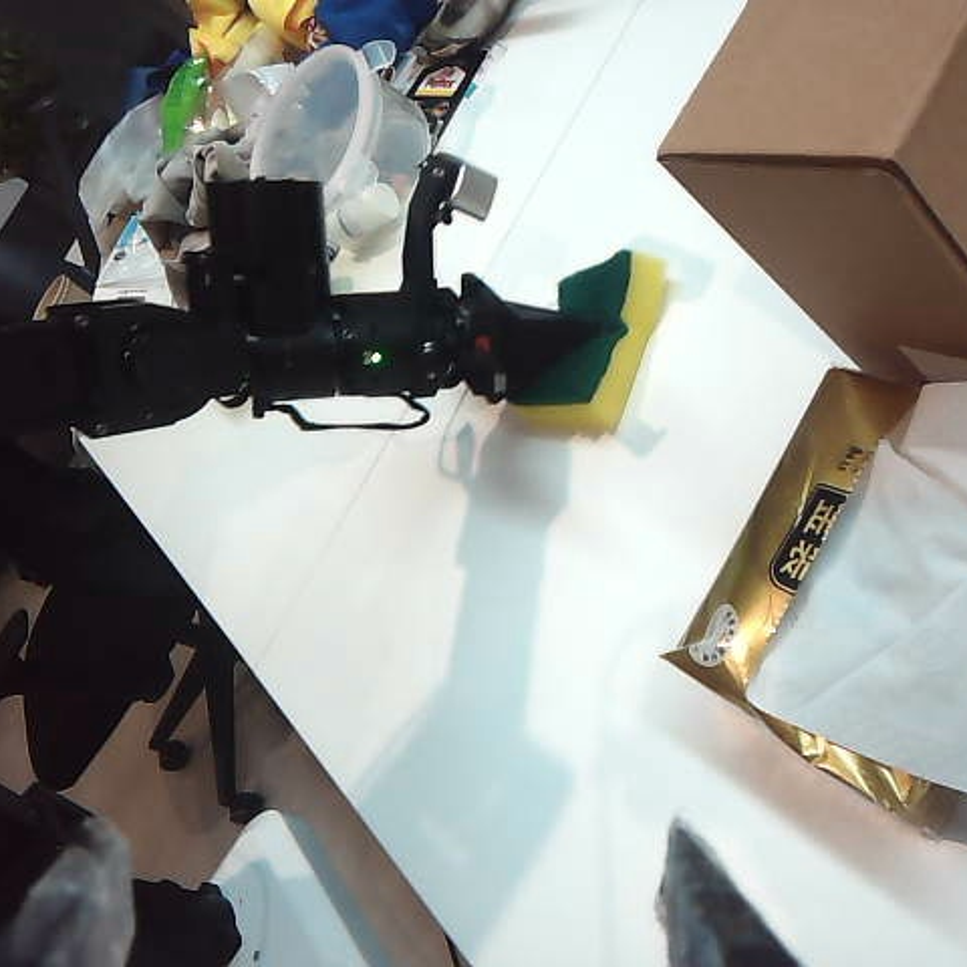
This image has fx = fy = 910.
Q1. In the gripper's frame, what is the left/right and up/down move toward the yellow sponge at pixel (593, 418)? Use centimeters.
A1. right by 6 cm, down by 16 cm

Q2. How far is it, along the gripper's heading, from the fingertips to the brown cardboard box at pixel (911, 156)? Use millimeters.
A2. about 171 mm

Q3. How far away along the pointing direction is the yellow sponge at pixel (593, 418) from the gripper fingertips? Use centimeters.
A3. about 41 cm

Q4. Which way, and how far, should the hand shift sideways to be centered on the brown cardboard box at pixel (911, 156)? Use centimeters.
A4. right by 11 cm

